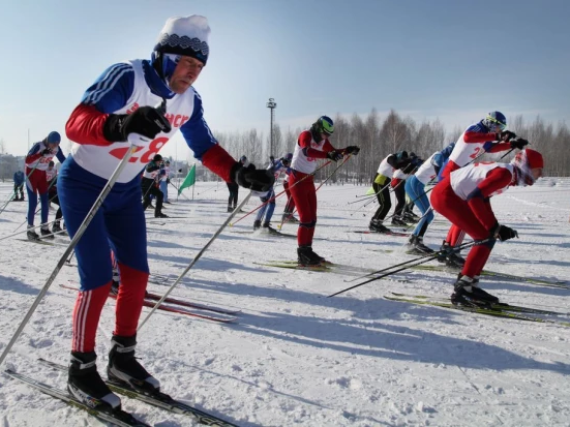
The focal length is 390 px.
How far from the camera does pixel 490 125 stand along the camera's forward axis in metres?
5.61

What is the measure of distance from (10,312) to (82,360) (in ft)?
6.27

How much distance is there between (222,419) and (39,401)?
0.97m

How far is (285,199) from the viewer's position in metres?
20.2

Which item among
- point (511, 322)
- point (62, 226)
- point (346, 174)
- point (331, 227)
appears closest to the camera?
point (511, 322)

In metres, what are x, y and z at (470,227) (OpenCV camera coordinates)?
(1.93, 0.15, 4.17)

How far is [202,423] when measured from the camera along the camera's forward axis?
188 centimetres

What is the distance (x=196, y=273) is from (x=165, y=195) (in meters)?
13.6

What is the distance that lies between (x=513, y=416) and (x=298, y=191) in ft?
13.3

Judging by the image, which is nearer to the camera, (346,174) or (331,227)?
(331,227)

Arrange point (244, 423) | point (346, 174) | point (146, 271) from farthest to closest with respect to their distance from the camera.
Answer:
1. point (346, 174)
2. point (146, 271)
3. point (244, 423)

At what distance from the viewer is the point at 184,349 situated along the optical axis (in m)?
2.73

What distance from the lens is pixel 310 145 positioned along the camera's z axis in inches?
231

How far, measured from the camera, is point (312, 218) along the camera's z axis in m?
5.73

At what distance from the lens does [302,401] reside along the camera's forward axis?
7.00 ft

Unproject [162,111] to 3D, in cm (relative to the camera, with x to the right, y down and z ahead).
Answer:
(-63, -53, 200)

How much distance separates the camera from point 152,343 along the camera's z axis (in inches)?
111

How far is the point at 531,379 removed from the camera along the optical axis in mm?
2468

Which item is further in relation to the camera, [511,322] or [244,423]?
[511,322]

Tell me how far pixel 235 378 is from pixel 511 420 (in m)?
1.49

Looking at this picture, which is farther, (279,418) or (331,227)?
(331,227)

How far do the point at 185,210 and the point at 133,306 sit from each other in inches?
522

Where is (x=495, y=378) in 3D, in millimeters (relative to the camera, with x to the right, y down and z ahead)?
(1297, 1024, 2467)
